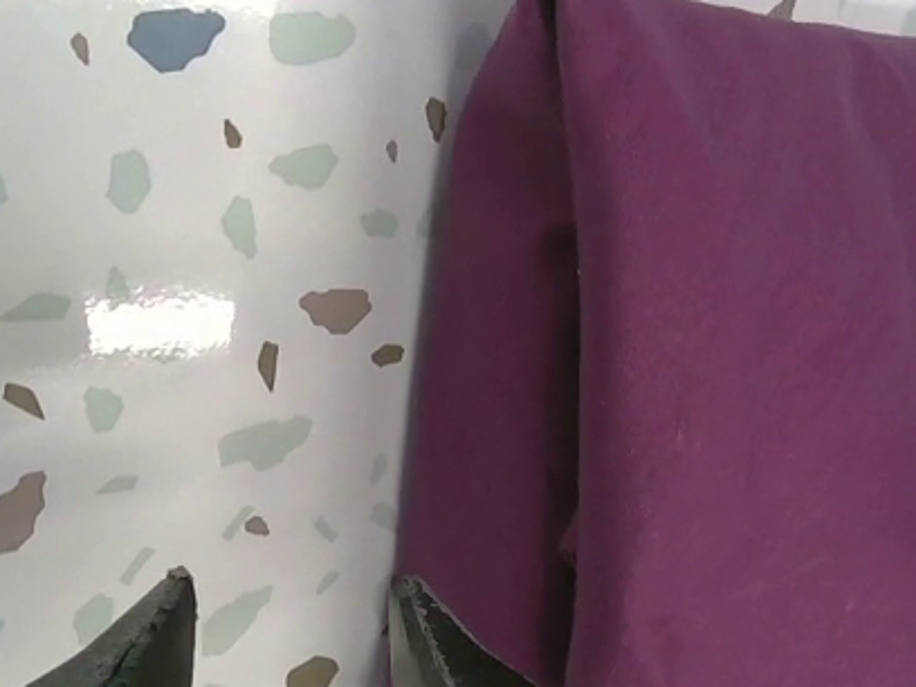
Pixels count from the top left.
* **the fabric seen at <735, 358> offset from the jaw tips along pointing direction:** 6.0 centimeters
